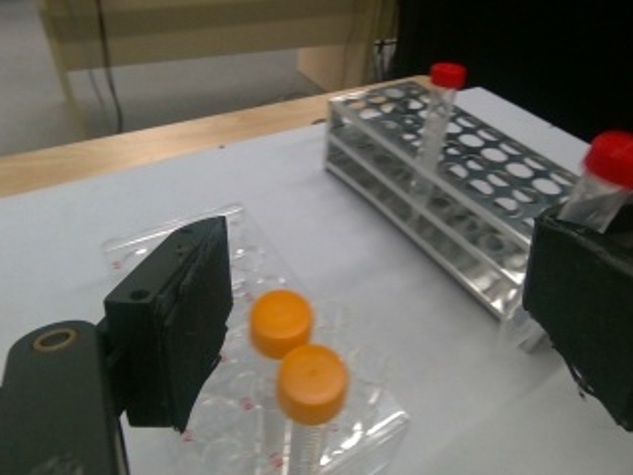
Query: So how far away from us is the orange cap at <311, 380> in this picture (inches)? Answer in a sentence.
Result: The depth of the orange cap at <311, 380> is 4.7in.
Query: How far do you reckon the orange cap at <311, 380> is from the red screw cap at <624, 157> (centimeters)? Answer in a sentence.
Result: The segment joining the orange cap at <311, 380> and the red screw cap at <624, 157> has a length of 12.1cm.
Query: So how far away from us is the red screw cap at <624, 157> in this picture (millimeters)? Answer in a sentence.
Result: Measured from the camera, the red screw cap at <624, 157> is 137mm away.
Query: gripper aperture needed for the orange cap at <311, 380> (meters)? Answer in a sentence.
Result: Side to side, the width of the orange cap at <311, 380> is about 0.020m.
